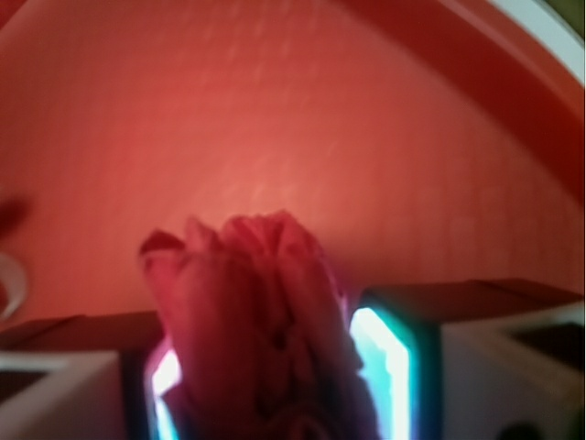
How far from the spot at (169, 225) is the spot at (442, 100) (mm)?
90

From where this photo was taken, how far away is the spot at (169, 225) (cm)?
9.1

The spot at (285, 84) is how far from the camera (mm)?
93

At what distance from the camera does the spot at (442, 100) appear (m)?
0.087

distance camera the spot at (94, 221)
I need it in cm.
9.4

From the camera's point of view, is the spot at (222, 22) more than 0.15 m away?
nope

